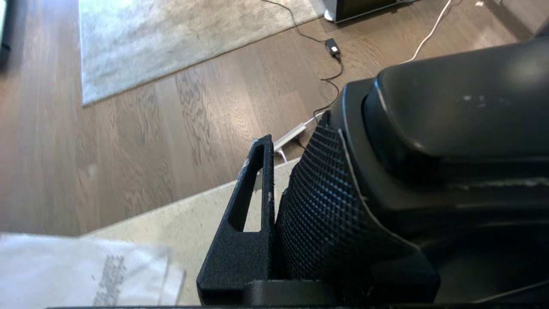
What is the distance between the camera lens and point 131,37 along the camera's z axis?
1782mm

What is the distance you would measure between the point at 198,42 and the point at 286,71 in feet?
1.99

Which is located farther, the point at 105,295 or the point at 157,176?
the point at 157,176

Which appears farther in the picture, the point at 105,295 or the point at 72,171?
the point at 72,171

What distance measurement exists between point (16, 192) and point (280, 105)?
150.2 centimetres

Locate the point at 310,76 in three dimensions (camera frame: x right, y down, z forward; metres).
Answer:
(0.184, -0.428, 1.446)

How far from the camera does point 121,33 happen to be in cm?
180.7

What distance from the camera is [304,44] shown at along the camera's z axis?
1.52m

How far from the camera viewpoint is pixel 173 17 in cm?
177.4

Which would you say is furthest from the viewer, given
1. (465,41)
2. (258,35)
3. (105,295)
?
(258,35)

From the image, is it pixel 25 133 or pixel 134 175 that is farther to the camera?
pixel 25 133

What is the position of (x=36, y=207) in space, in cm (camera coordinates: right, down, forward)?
(-125.3, 26.0, 143.3)

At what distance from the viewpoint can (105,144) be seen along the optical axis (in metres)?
1.52

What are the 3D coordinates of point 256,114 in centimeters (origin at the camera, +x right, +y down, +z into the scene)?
(-9.8, -22.6, 143.5)

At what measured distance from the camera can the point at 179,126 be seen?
4.903ft

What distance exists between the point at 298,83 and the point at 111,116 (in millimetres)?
1095

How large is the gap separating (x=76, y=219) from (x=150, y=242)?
1265 millimetres

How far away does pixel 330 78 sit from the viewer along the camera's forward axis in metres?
1.42

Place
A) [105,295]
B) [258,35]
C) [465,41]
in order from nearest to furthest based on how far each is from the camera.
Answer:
[105,295] → [465,41] → [258,35]

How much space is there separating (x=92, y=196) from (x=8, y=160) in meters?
0.63

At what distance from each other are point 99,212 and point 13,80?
122.4 cm

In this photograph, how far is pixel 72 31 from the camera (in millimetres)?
1892

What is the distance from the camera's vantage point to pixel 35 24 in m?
1.97
